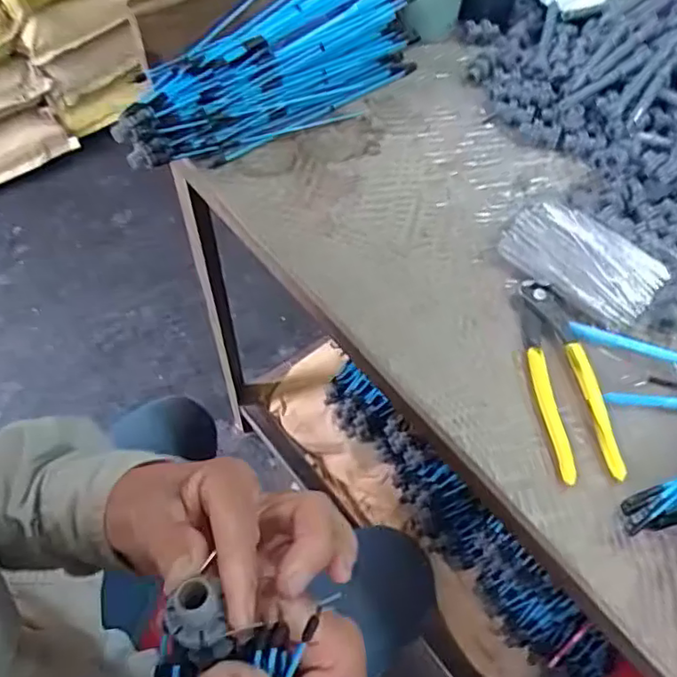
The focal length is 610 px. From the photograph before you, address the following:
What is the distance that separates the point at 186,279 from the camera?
1.357m

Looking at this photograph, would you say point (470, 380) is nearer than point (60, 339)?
Yes

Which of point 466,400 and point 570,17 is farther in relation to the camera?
point 570,17

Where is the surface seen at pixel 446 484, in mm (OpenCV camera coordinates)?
(149, 201, 839)

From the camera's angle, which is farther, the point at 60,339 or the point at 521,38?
the point at 60,339

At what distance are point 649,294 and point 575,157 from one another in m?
0.173

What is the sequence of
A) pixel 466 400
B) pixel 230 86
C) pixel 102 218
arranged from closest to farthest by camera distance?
pixel 466 400, pixel 230 86, pixel 102 218

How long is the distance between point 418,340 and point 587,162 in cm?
27.3

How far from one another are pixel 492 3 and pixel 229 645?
68.8 centimetres

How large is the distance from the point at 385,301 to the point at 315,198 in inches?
5.09

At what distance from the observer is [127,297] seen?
1.346 m

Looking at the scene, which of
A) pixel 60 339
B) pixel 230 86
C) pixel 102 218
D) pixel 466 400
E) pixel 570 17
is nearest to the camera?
pixel 466 400

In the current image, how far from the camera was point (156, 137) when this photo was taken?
1.713 feet

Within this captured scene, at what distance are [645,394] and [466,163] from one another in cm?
27.1

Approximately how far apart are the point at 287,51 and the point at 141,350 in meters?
0.887

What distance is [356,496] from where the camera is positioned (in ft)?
3.447

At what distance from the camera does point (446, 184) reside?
0.576 meters

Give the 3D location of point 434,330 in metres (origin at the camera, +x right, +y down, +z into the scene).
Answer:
(0.076, -0.007, 0.485)

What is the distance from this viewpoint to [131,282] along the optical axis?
1.364m

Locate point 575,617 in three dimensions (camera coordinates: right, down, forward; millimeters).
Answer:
(325, 383, 835)

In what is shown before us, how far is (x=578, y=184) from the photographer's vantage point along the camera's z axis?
0.566m

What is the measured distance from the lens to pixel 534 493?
1.395 ft

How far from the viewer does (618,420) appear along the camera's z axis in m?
0.453
